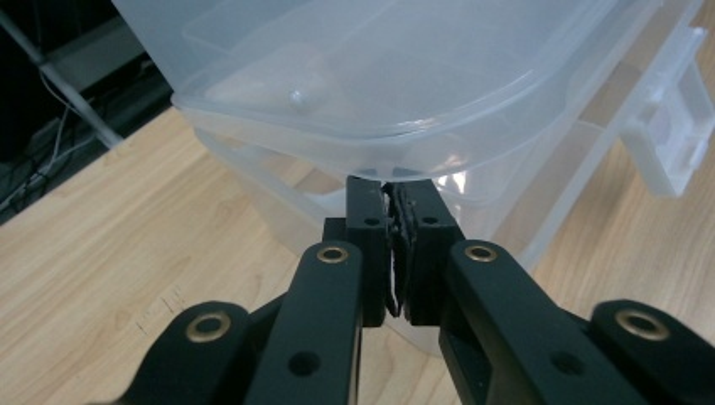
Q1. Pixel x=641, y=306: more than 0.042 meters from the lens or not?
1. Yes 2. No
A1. 1.

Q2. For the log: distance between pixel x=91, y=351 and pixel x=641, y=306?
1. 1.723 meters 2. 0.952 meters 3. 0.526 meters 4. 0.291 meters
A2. 4.

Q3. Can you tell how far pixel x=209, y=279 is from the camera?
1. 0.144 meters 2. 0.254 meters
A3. 2.

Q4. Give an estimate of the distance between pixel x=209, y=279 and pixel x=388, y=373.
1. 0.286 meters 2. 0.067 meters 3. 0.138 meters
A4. 3.

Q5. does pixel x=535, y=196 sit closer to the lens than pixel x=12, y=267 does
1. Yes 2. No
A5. 1.

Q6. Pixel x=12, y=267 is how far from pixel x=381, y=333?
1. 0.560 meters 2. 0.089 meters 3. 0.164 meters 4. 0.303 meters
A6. 4.

